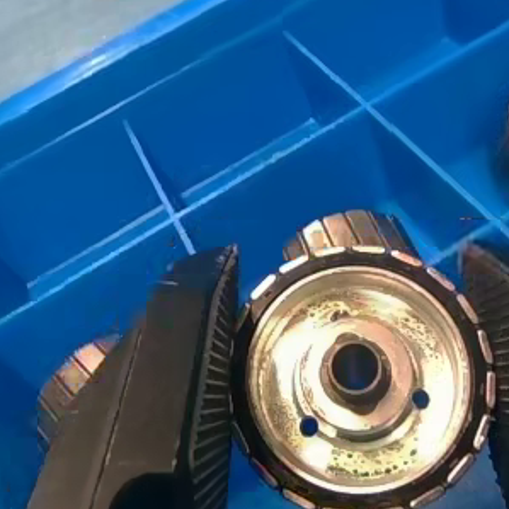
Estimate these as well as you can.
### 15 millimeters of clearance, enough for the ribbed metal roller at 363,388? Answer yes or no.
No

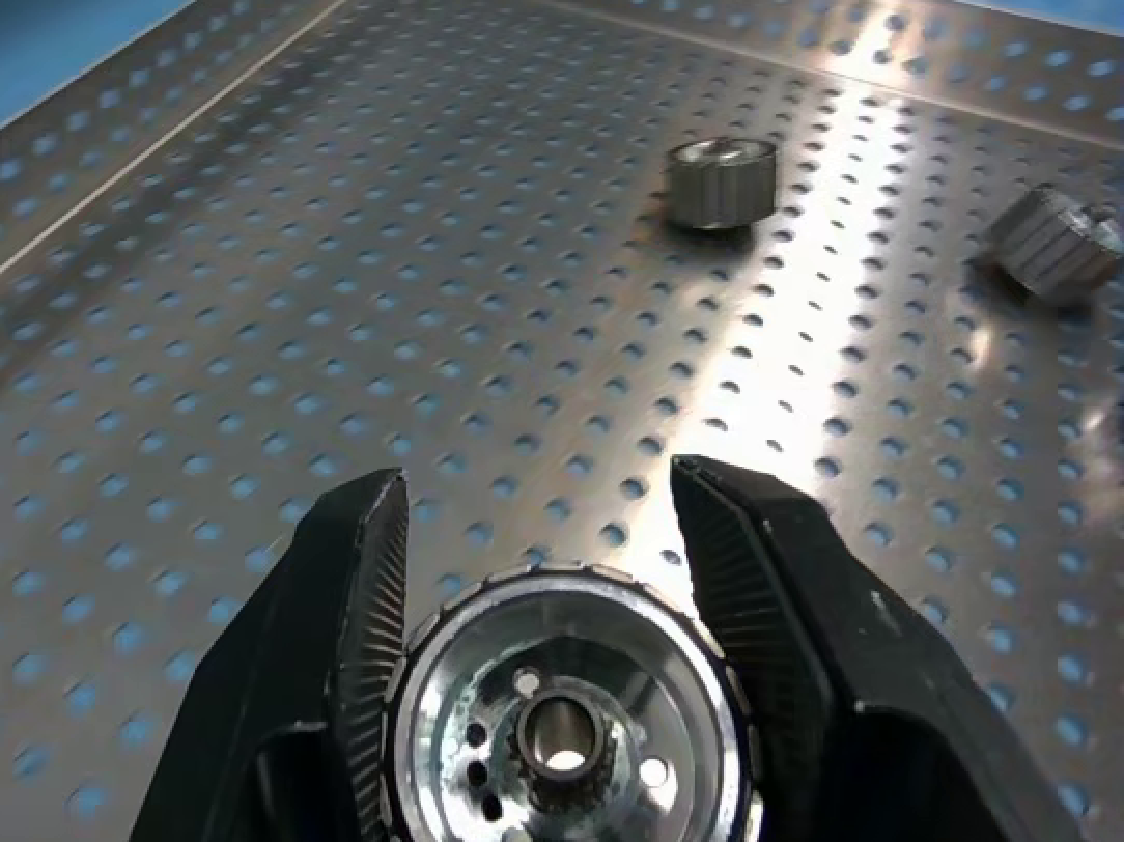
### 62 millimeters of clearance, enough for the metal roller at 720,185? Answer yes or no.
Yes

